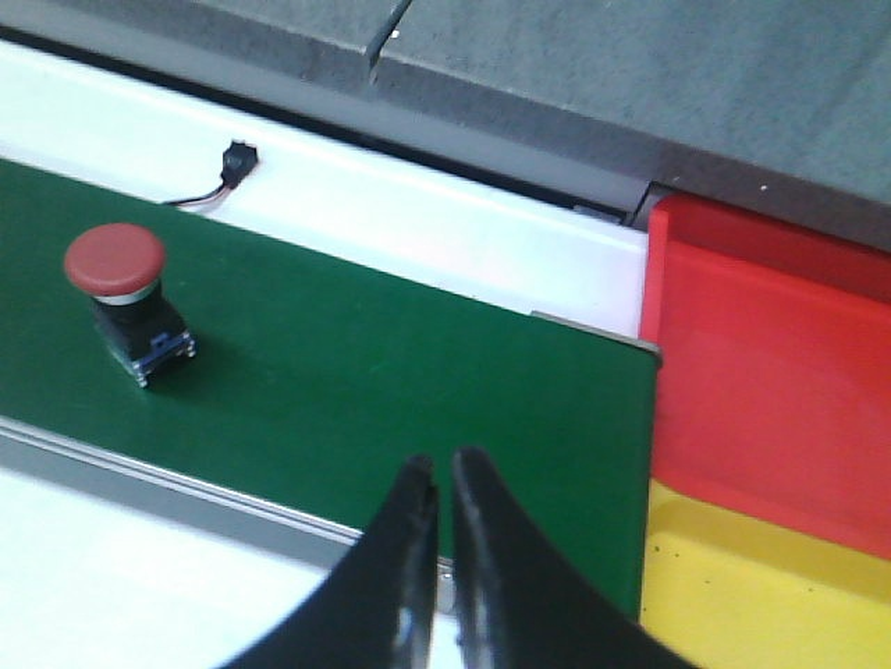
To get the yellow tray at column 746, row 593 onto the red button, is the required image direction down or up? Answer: up
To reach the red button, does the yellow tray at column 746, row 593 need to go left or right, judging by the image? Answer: left
